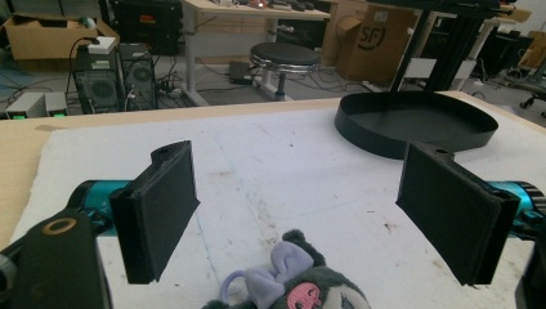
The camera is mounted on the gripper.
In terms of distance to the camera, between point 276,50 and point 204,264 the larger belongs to point 276,50.
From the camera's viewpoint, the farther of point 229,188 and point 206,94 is point 206,94.
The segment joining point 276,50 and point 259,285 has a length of 118.9 cm.
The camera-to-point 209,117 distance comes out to 40.4 cm.
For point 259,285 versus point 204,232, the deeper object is point 204,232.
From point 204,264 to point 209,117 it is 23.8 cm.
